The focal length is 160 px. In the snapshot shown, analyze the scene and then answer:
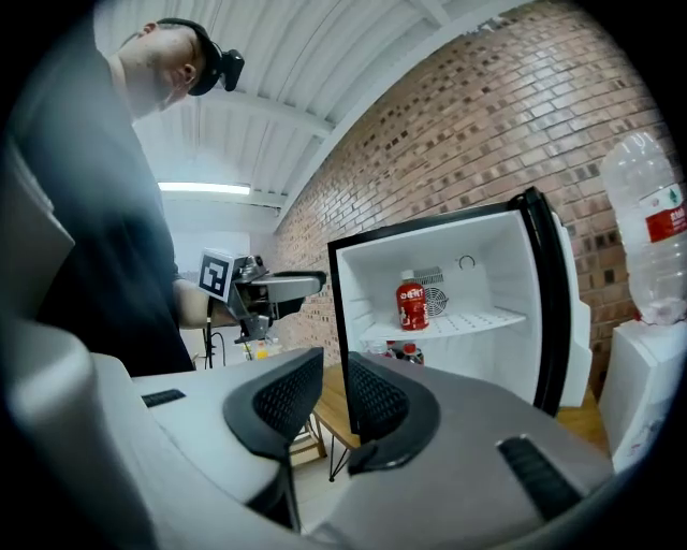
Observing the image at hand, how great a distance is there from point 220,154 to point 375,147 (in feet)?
6.231

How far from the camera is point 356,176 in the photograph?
1146 mm

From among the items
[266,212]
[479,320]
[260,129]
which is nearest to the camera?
[479,320]

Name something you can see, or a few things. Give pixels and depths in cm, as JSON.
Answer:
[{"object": "red drink", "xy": [410, 303], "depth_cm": 35.3}, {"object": "open black fridge", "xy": [452, 232], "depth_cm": 28.4}]

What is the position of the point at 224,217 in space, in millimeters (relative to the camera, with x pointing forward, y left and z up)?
(2475, 2126, 922)

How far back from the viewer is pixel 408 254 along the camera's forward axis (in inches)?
15.28

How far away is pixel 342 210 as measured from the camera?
4.264 ft

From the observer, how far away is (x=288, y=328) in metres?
2.592

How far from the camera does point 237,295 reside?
0.201 meters

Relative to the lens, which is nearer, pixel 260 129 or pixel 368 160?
pixel 368 160

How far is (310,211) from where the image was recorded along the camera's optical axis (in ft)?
5.873

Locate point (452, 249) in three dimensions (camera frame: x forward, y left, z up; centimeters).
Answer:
(37.7, -29.0, 5.0)

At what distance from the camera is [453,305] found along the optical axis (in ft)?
1.329

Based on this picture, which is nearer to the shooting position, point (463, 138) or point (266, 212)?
point (463, 138)

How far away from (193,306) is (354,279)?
1.090 feet

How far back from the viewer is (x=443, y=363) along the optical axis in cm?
39.3

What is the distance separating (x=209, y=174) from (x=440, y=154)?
107.56 inches

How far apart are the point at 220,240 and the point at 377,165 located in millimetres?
4976
